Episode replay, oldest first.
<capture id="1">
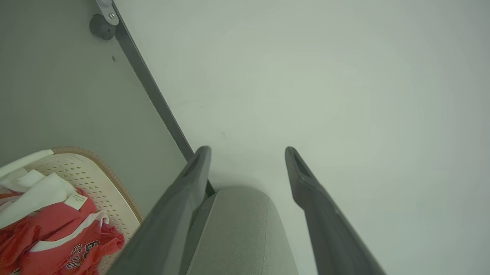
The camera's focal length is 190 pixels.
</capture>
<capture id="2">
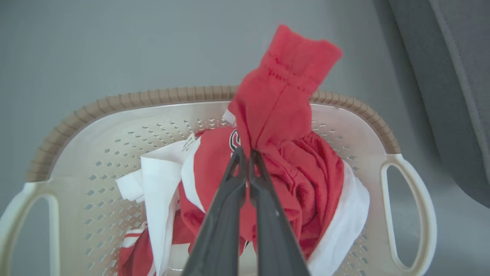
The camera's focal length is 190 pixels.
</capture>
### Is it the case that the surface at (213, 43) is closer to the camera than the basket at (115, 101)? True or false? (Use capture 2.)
False

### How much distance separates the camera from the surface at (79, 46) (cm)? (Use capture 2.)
28.8 centimetres

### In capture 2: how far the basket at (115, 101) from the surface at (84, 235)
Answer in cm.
12.7 centimetres

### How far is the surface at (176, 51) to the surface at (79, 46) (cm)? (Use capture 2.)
15.5 centimetres

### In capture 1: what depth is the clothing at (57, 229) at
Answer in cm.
31.4 centimetres

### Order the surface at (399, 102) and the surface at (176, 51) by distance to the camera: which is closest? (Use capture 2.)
The surface at (176, 51)

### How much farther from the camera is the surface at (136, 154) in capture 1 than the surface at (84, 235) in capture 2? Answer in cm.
42.1 centimetres

